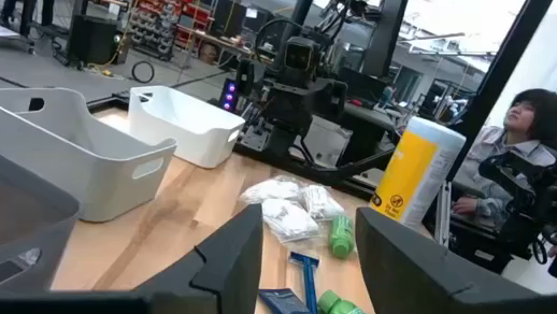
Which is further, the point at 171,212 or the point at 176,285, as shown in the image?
the point at 171,212

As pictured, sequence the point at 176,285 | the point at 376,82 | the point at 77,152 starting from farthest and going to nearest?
the point at 376,82 → the point at 77,152 → the point at 176,285

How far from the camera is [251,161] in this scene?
0.75m

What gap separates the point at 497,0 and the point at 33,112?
15.284ft

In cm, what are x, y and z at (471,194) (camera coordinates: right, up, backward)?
(57.4, -11.0, -102.9)

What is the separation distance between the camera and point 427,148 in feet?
2.13

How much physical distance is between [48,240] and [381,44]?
3.895 feet

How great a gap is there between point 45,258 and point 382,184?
0.59 meters

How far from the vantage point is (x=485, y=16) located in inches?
153.01

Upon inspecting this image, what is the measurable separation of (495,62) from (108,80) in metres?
3.57

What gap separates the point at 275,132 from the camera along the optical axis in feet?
2.60

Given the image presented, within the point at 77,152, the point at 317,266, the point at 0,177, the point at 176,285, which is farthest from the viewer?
the point at 317,266

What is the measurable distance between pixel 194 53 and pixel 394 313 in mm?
4433

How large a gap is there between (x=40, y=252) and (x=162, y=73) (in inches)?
156.66

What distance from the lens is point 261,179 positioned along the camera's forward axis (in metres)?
0.68

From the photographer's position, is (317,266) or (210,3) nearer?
(317,266)

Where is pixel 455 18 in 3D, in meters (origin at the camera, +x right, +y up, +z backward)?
(2.023, 1.581, -3.966)

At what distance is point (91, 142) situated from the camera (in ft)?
1.71

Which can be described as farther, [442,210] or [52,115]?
[442,210]

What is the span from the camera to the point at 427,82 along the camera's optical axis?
4.11m

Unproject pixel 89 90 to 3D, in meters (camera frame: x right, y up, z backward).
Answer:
(-1.683, 0.589, -3.087)

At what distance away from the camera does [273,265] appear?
0.44m

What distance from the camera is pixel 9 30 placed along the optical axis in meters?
3.38
